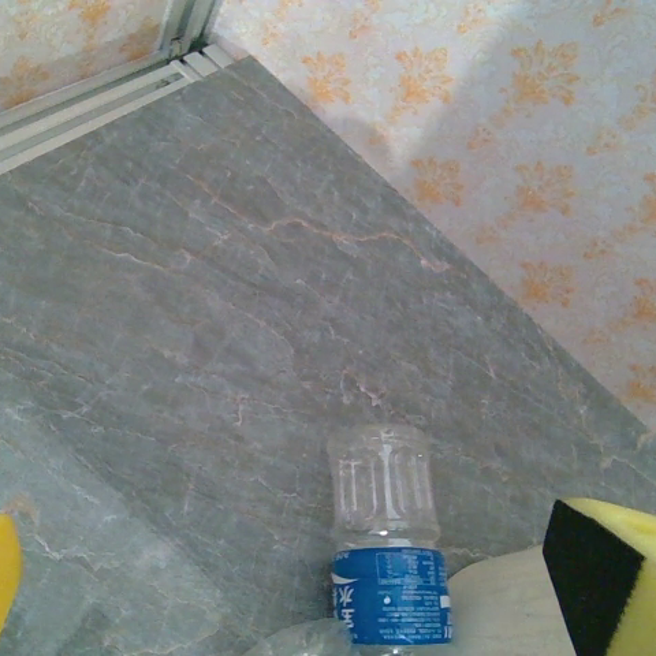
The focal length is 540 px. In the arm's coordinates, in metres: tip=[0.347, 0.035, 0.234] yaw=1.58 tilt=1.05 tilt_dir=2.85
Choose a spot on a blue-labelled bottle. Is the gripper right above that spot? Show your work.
Blue-labelled bottle: pixel (387, 567)
Where the gripper would land: (79, 600)
Gap right in the image ≈ 0.146 m
Gap up in the image ≈ 0.016 m
Image right, in the arm's axes = (cos(yaw), sin(yaw)) = (cos(1.58), sin(1.58)) = (-0.009, 1.000)
Image up, in the arm's axes = (-sin(yaw), cos(yaw)) = (-1.000, -0.009)
Move = gap right × image right + gap up × image up = 0.146 × (-0.009, 1.000) + 0.016 × (-1.000, -0.009) = (-0.017, 0.146) m
Target = tip + move = (0.347, 0.035) + (-0.017, 0.146) = (0.330, 0.181) m
Length of the move = √((-0.017)² + 0.146²) = 0.147 m
Lined up (within 0.02 m)? 0.147 ≥ 0.02, so no
